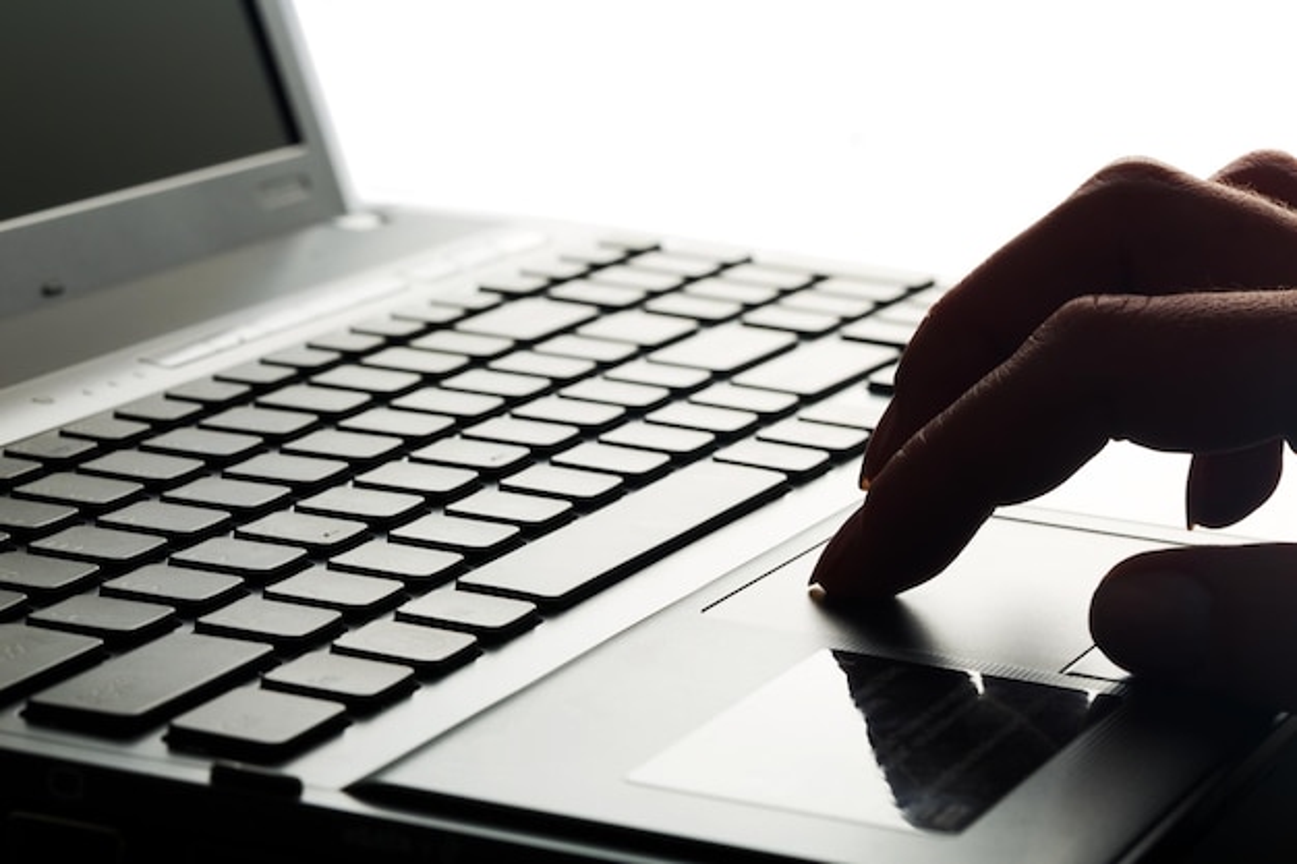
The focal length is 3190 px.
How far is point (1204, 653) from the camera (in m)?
0.591
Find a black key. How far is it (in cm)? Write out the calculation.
Location: (626, 533)
Edges: (465, 587), (780, 475)
Apparent size = √((780 - 465)² + (587 - 475)²) = 334 px
Actual size ≈ 7.0 cm
Distance = focal length × actual size / apparent size = 3190 × 7.0 / 334 = 66.9 cm
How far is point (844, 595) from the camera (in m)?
0.642
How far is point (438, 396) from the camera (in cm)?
75.7
